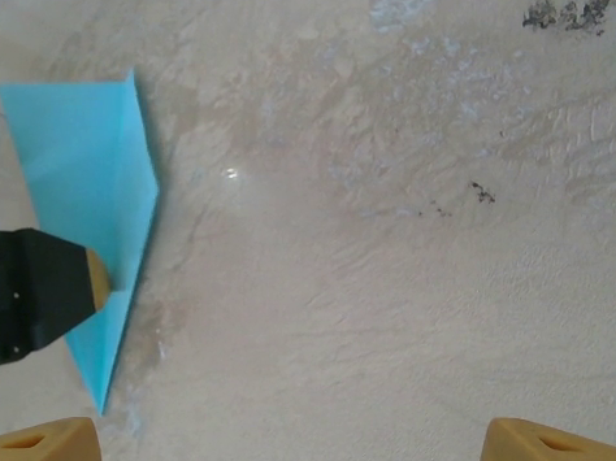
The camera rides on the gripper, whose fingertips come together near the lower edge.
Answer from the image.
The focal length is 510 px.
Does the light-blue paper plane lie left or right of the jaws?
Easy: left.
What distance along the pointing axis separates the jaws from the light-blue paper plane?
The light-blue paper plane: 23.8 cm.
